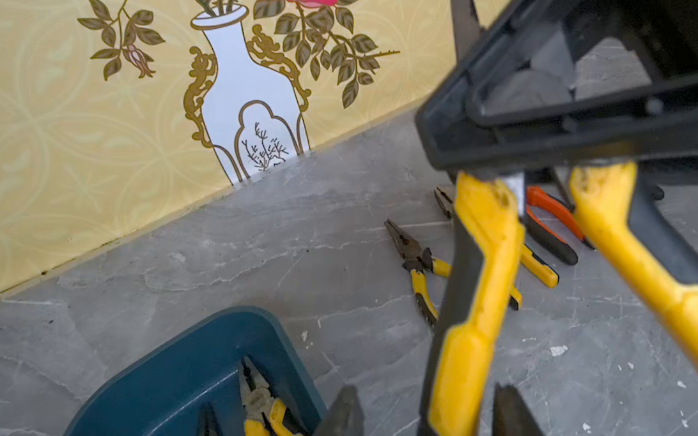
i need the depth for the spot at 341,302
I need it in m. 0.453 meters
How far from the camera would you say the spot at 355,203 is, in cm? 54.5 centimeters
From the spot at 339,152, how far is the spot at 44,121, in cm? 33.1 centimeters
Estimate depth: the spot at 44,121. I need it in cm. 51.8 centimeters
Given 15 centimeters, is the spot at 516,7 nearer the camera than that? yes
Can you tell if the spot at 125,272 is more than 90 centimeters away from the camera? no
